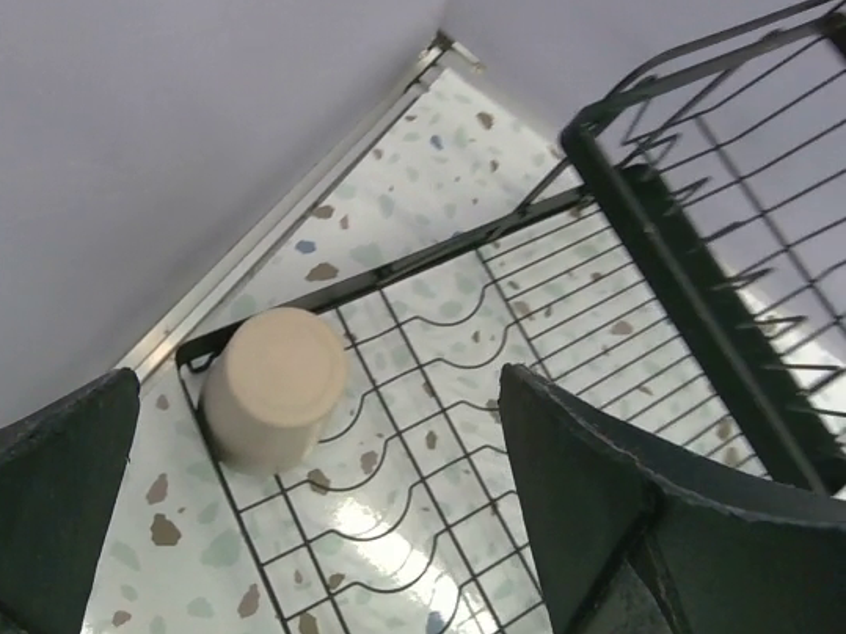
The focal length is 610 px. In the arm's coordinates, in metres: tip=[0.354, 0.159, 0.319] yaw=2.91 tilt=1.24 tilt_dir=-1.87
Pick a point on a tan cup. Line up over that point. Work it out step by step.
Tan cup: at (272, 383)
Where the gripper would land: (265, 461)
Error right in the image ≈ -0.002 m
Error up in the image ≈ 0.030 m
Image right, in the arm's axes = (cos(yaw), sin(yaw)) = (cos(2.91), sin(2.91)) = (-0.973, 0.230)
Image up, in the arm's axes = (-sin(yaw), cos(yaw)) = (-0.230, -0.973)
Move = error right × image right + error up × image up = -0.002 × (-0.973, 0.230) + 0.030 × (-0.230, -0.973) = (-0.005, -0.030) m
Goal = tip + move = (0.354, 0.159) + (-0.005, -0.030) = (0.349, 0.129) m
Distance to move = √((-0.005)² + (-0.030)²) = 0.030 m
Lined up already (within 0.02 m)? 0.030 ≥ 0.02, so no
